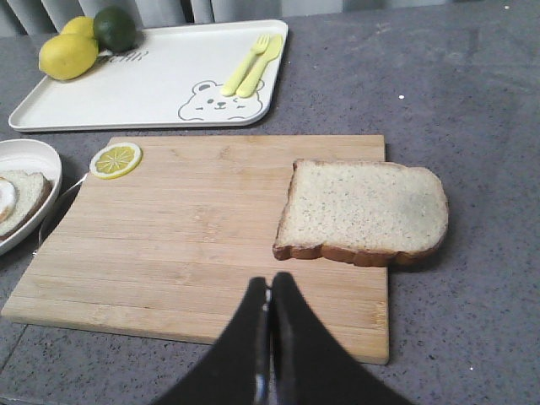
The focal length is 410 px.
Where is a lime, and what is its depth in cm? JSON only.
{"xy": [115, 31], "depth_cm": 65.9}
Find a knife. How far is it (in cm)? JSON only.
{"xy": [246, 89], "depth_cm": 55.7}
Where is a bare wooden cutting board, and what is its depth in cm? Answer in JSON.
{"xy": [154, 253], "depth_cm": 38.2}
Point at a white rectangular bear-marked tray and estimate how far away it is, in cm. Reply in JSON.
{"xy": [164, 83], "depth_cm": 61.0}
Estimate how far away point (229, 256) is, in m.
0.367
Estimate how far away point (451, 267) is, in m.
0.344
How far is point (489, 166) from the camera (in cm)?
41.1
